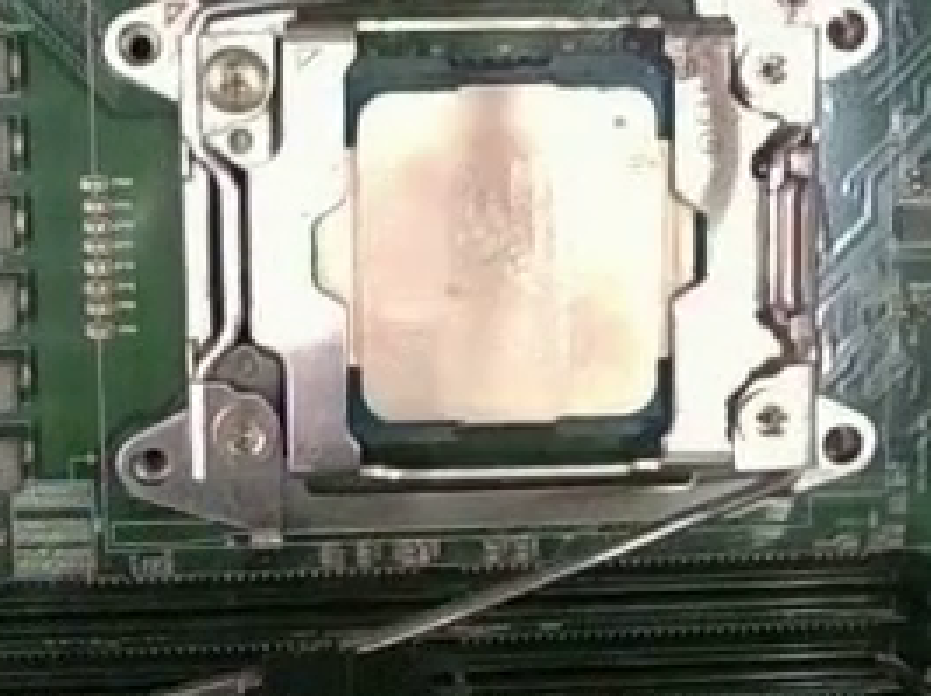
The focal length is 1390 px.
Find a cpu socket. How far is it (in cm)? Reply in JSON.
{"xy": [509, 197], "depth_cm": 18.0}
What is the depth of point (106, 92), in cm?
18.5
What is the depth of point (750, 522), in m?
0.192
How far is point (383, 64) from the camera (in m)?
0.181
